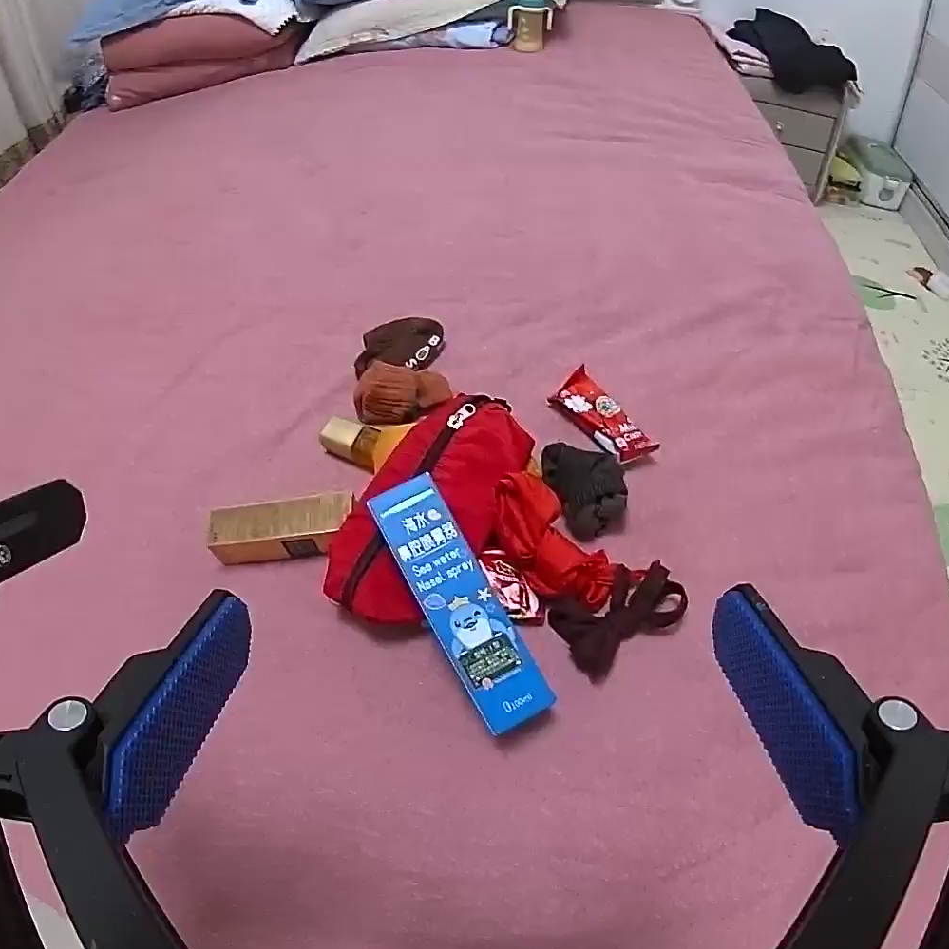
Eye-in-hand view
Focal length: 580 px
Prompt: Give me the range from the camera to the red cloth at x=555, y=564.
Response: 0.393 meters

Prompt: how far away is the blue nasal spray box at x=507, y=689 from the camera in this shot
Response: 0.338 meters

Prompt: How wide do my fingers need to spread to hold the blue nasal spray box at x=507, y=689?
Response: 0.045 meters

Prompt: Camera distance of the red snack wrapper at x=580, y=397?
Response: 0.514 meters

